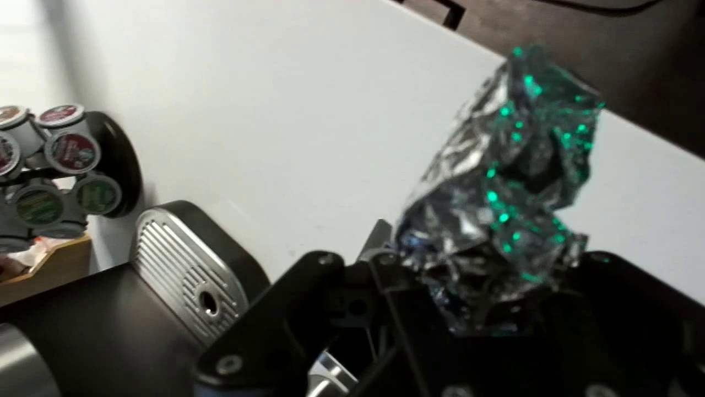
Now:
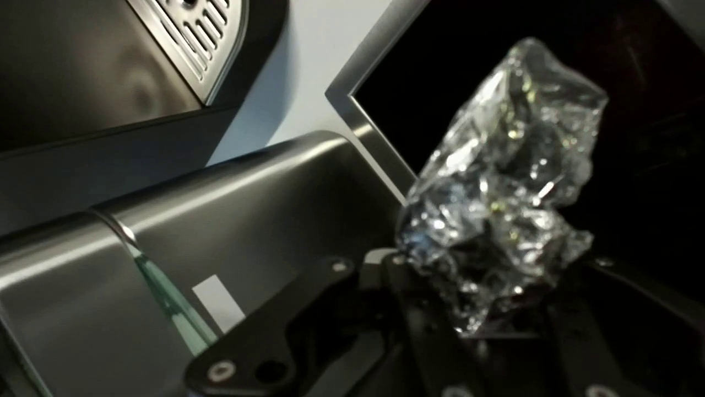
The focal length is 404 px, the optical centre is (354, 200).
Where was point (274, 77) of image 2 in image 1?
hidden
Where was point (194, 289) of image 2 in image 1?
out of view
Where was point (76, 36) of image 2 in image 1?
[143, 351]
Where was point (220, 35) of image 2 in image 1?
hidden
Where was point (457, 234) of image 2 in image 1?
moved
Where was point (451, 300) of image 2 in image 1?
on the gripper
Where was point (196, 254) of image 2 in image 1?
out of view
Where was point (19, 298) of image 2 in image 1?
out of view
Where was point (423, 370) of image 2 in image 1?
on the gripper
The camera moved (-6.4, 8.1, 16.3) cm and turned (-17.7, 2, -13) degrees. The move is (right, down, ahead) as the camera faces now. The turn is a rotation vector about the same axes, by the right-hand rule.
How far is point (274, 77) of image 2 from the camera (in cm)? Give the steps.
Match in image 1: hidden, so can't triangulate
Estimated depth ~ 31.5 cm
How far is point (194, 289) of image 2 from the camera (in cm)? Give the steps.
Match in image 1: out of view, so can't triangulate
Estimated depth ~ 17.4 cm
